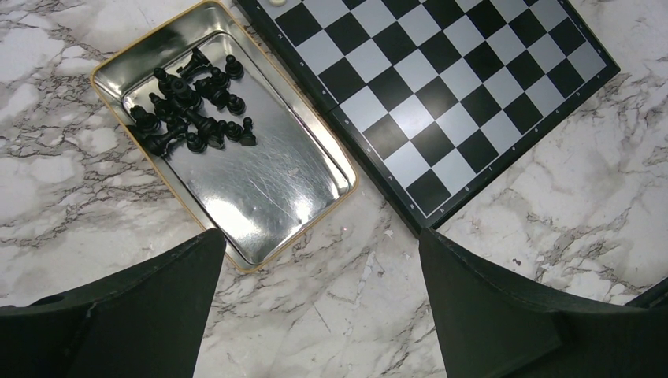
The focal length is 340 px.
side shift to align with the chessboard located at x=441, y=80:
right by 10.7 centimeters
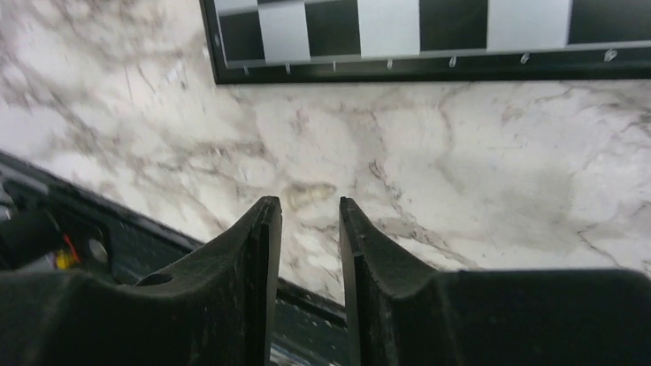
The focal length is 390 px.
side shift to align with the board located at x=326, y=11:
right by 0.8 centimeters
